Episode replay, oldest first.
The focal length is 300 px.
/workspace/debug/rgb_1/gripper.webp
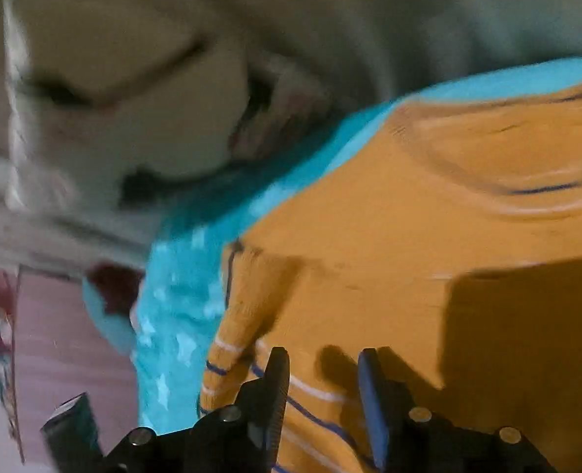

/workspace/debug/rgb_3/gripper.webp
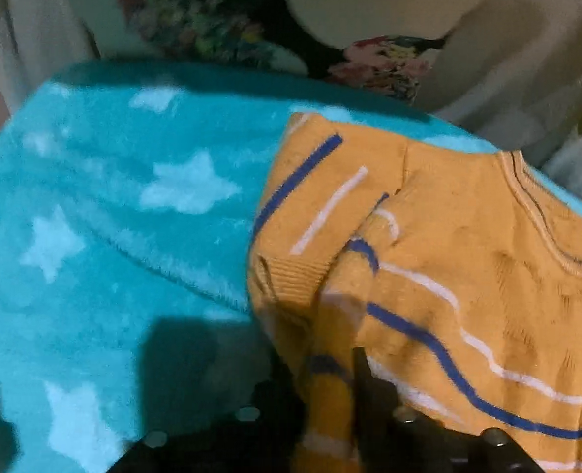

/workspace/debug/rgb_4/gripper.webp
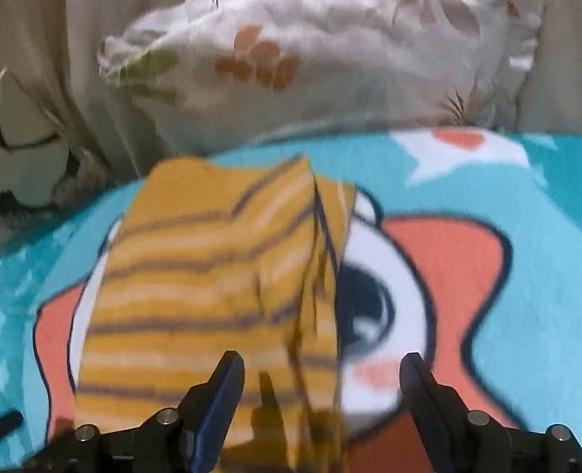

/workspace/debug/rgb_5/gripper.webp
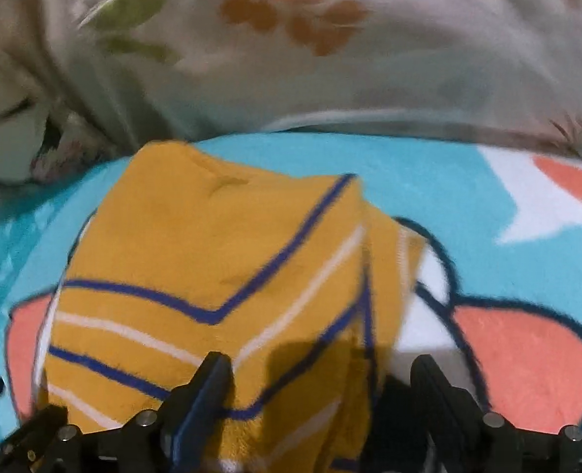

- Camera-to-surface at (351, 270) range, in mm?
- I'd estimate 119mm.
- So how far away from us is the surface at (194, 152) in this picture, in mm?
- Depth: 206mm.
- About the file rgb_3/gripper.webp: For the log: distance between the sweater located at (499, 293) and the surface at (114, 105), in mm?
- Estimated: 302mm.
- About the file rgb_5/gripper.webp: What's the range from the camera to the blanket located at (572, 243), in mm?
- 131mm or so.
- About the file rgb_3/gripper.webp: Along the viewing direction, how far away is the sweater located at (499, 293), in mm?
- Approximately 121mm.
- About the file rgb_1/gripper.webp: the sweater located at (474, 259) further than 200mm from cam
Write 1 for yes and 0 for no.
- 0
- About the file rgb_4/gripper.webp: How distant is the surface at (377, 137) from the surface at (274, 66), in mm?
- It comes to 137mm.
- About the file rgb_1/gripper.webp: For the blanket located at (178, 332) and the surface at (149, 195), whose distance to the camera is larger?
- It's the blanket located at (178, 332).
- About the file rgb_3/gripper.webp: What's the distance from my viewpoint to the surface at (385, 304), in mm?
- The depth is 114mm.
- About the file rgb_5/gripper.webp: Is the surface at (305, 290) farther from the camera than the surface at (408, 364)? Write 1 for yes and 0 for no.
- 0
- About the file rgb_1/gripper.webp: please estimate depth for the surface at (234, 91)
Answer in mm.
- Depth: 199mm.
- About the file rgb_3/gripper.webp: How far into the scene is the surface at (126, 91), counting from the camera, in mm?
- It's 217mm away.
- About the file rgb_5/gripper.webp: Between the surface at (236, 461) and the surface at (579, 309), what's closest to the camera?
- Pretty sure it's the surface at (236, 461).
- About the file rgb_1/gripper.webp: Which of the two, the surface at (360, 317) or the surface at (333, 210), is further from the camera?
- The surface at (333, 210), I'd say.
